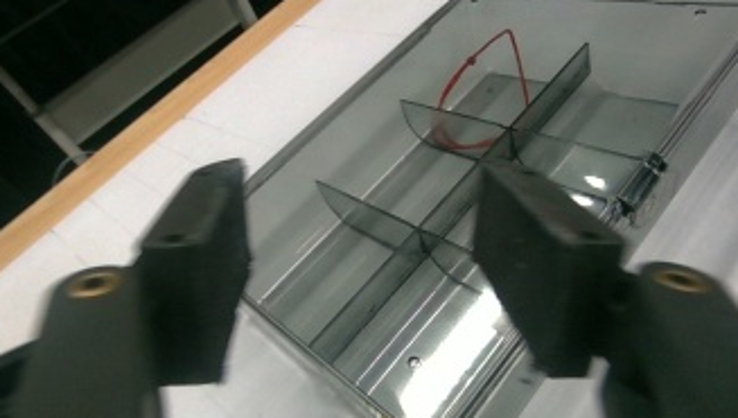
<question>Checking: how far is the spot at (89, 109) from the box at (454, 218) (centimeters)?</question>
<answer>158.4</answer>
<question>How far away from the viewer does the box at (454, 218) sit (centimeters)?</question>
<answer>19.8</answer>
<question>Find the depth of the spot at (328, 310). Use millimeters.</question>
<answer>199</answer>
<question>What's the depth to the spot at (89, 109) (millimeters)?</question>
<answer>1467</answer>
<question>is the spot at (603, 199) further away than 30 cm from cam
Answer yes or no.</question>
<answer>no</answer>
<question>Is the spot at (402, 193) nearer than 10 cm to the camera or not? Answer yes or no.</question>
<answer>no</answer>
